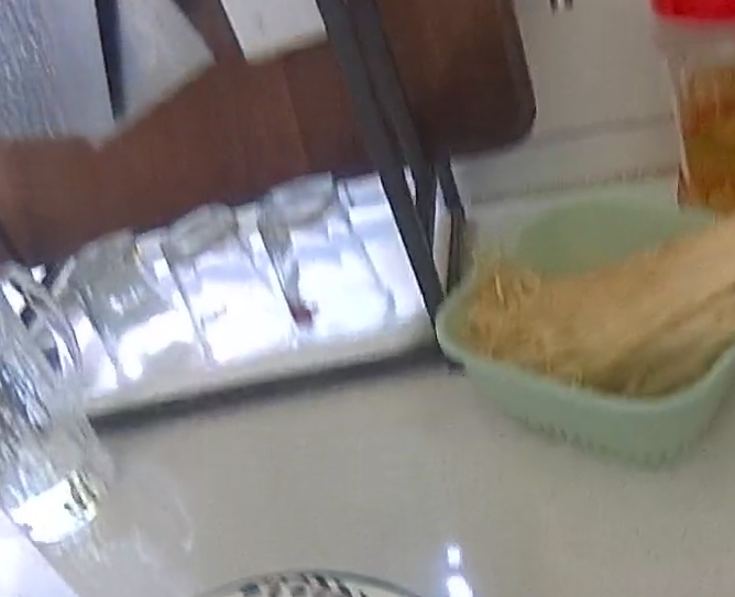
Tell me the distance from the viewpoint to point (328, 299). Estimated at 46.9 cm.
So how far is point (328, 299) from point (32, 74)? approx 21.0 cm
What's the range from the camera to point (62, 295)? Around 50.6 cm.
